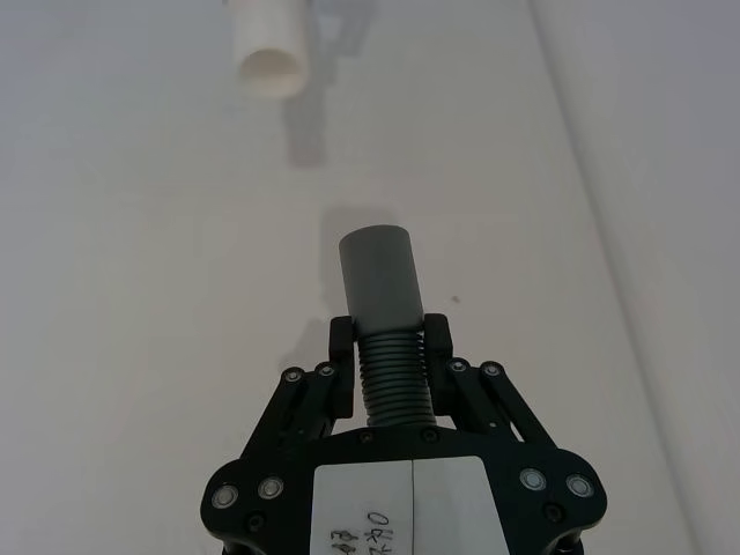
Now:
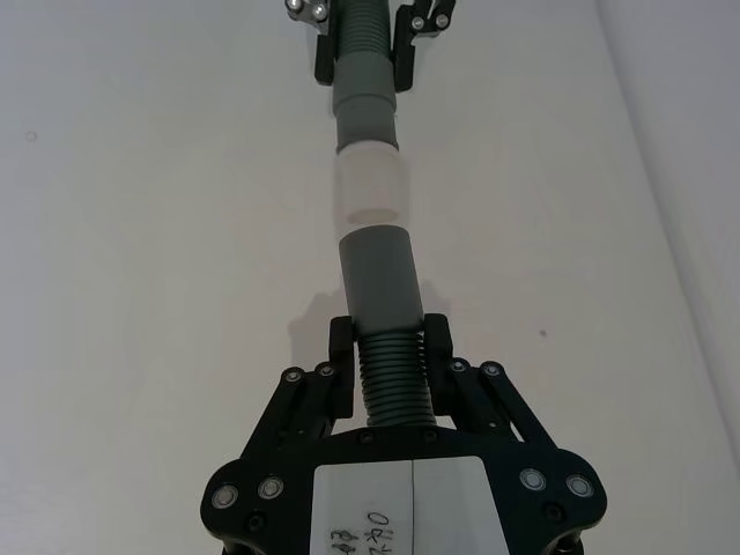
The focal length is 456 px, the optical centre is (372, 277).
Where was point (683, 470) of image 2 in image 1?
[590, 432]
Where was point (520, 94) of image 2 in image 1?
[434, 50]
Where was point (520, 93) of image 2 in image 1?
[434, 49]
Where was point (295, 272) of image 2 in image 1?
[169, 188]
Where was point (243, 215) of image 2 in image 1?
[116, 125]
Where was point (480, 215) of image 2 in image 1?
[382, 156]
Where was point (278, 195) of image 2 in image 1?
[159, 111]
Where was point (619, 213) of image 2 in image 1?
[530, 171]
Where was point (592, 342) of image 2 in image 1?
[496, 293]
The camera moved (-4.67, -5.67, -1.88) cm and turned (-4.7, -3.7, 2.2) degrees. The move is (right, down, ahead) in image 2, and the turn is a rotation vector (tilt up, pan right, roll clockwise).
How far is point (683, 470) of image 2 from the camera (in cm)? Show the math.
In image 1: (590, 432)
Lens distortion: small
Corrected for the turn = (590, 432) rotated by (4.7, 3.7, -2.2) degrees = (627, 387)
Disparity in y = 387 - 470 = -83 px
Pixels from centre = 387 - 277 = 110 px
Depth = (focal length * move down - pixels from centre * move ahead) / disparity = (456 * (-5.67) - 110 * (-1.88)) / (-83) = (-2585.52 - (-206.8)) / (-83) = -2378.72 / (-83) = 28.7 cm
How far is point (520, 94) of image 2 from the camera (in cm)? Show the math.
In image 1: (434, 50)
Lens distortion: small
Corrected for the turn = (434, 50) rotated by (4.7, 3.7, -2.2) degrees = (458, -5)
Disparity in y = -5 - 94 = -99 px
Pixels from centre = -5 - 277 = -282 px
Depth = (focal length * move down - pixels from centre * move ahead) / disparity = (456 * (-5.67) - (-282) * (-1.88)) / (-99) = (-2585.52 - 530.16) / (-99) = -3115.68 / (-99) = 31.5 cm
